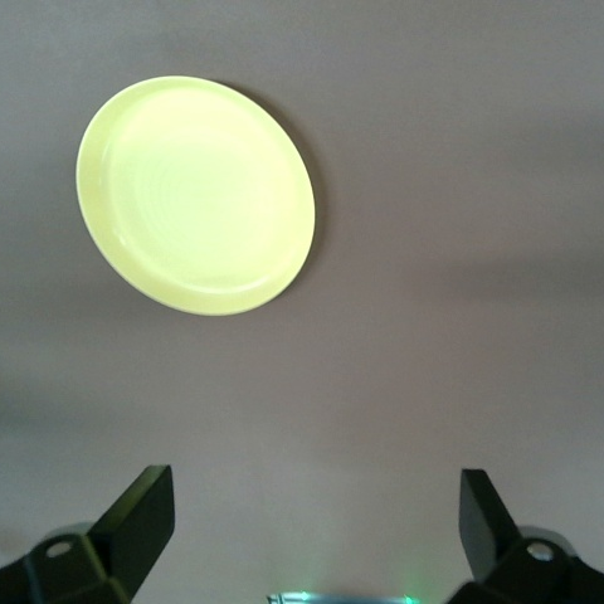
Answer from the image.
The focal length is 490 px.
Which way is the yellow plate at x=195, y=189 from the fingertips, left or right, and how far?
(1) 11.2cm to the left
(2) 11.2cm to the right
(1) 11.2cm to the left
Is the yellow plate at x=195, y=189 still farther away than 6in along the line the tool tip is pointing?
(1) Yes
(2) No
(1) Yes
